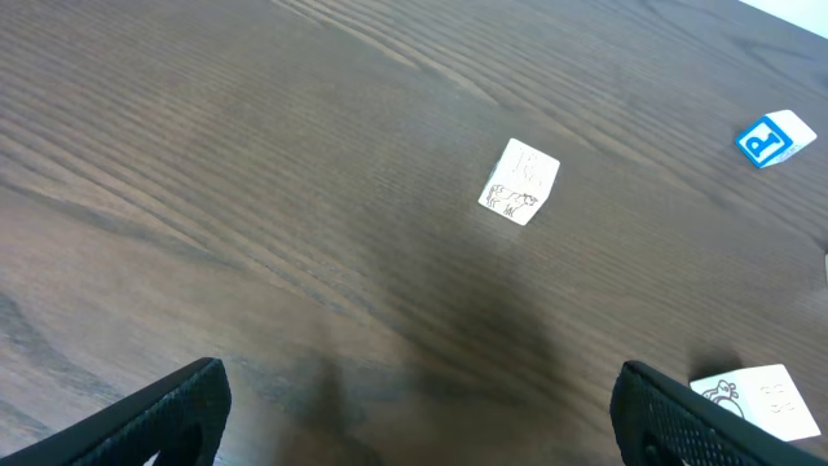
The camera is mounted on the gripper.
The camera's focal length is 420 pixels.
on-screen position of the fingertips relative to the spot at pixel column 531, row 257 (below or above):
below
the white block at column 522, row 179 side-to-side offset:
0.055 m right
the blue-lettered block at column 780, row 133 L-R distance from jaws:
0.262 m right
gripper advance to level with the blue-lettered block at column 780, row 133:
0.231 m
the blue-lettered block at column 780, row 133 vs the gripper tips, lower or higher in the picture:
higher
